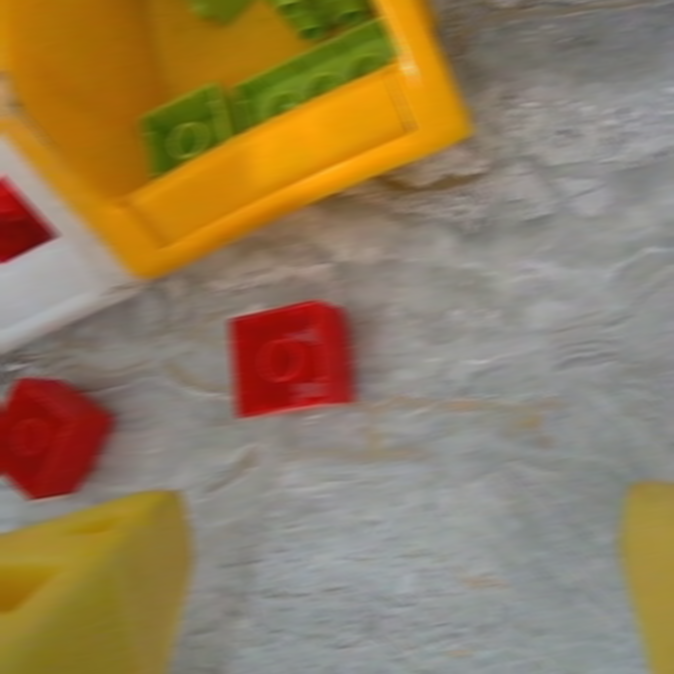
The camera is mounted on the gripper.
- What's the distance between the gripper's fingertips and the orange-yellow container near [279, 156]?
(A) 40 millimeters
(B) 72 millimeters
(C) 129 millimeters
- C
